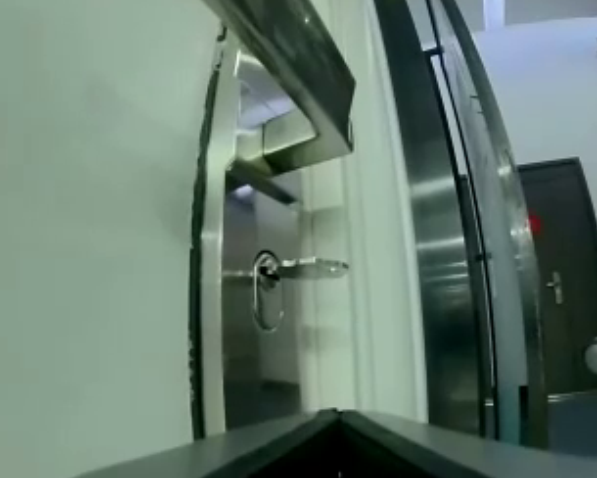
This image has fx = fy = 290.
Q: Give the pixel coordinates of the key.
A: column 300, row 269
Q: How far apart are the point at column 574, row 49 and the point at column 69, row 392 in real space, point to point? Round it. Reply in plain English.
A: About 193 inches apart.
